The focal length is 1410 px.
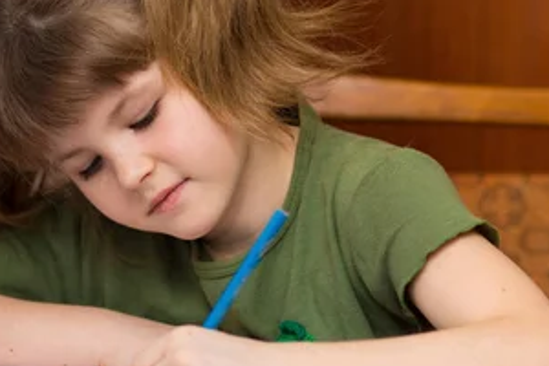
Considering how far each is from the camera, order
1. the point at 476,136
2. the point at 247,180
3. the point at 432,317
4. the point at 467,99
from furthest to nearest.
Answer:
the point at 476,136 > the point at 467,99 > the point at 247,180 > the point at 432,317

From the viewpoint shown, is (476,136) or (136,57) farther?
(476,136)

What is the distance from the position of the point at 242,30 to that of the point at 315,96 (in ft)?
0.96

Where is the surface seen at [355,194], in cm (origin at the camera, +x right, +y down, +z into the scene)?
(7, 1, 113)

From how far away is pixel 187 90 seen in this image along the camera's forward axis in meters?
1.08

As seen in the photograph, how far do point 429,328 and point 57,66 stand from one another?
1.17 ft

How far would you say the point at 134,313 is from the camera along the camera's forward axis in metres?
1.24

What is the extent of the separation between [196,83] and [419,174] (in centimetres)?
19

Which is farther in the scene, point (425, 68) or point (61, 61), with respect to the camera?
point (425, 68)

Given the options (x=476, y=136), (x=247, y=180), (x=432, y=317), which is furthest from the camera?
(x=476, y=136)

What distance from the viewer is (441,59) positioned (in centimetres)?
295

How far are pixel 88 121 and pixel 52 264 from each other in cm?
24

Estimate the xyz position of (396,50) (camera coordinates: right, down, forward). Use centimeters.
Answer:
(26, -28, 299)

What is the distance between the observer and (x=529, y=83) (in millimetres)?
2906

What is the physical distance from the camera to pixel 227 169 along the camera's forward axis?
110cm

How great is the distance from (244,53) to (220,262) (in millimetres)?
175

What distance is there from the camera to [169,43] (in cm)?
108

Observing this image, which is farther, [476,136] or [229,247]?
[476,136]

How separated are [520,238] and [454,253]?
41 centimetres

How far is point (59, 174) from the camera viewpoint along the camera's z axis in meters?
1.21

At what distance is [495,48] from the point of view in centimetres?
292

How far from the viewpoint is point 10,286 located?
4.01 ft

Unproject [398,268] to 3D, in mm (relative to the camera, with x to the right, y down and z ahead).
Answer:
(91, 62, 1029)
